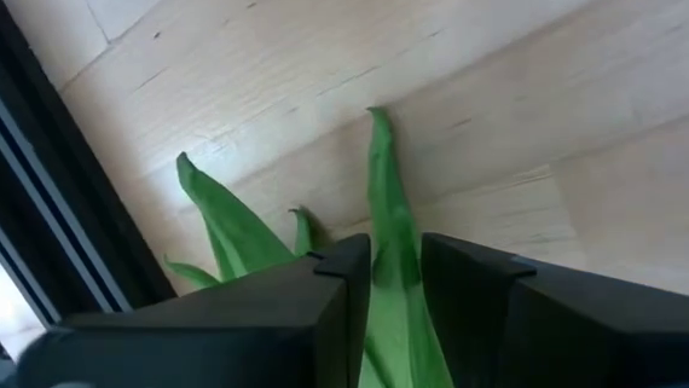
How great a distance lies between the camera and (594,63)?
0.084 m

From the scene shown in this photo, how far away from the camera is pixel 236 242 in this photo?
120 millimetres

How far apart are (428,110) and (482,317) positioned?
2.09 inches

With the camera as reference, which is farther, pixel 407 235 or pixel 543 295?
pixel 407 235

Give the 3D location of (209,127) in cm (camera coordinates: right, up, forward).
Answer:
(-4.4, 2.2, 12.9)

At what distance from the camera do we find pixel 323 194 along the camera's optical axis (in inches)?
4.75

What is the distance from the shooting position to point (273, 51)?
0.111 metres

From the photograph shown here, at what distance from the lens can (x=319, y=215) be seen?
124 millimetres

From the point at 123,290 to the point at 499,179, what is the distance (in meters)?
0.148

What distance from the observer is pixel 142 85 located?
0.134m

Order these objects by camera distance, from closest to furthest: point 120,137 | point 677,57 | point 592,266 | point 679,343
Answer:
1. point 679,343
2. point 677,57
3. point 592,266
4. point 120,137

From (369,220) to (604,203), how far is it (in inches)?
2.43

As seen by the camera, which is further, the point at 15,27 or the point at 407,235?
the point at 15,27

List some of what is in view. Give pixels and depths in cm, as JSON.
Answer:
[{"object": "stalk", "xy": [384, 270], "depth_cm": 11.6}]

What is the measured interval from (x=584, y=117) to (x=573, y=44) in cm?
1.7

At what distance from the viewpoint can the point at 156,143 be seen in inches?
5.50

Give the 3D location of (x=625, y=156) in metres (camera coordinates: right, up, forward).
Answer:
(0.065, 0.009, 0.087)

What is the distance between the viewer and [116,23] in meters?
0.129
